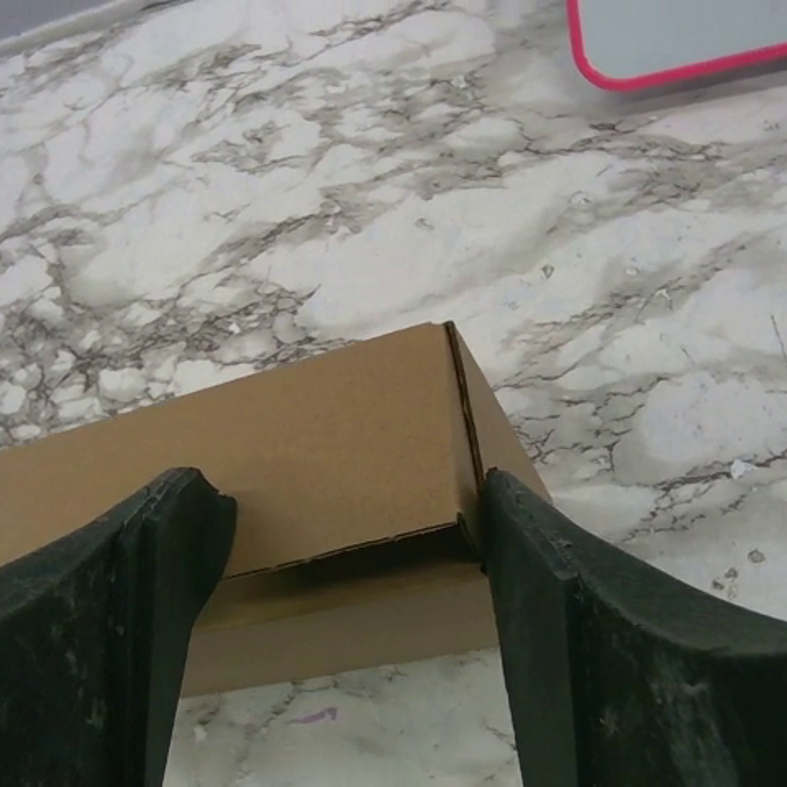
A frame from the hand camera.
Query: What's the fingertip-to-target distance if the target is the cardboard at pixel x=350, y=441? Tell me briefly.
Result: 1.1 cm from the fingertips.
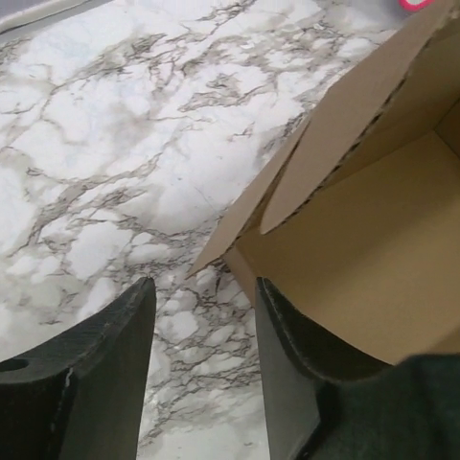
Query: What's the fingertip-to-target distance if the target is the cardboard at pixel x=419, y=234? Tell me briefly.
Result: 29.0 cm from the fingertips.
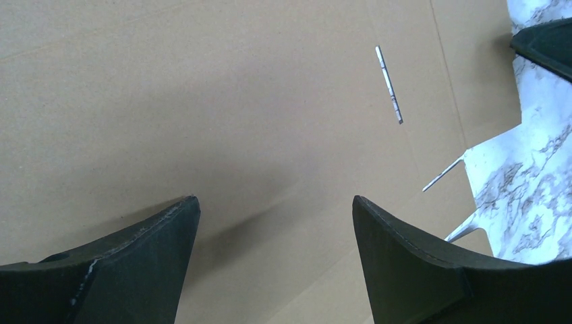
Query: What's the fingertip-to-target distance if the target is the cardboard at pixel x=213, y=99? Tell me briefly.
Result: 6.3 cm from the fingertips.
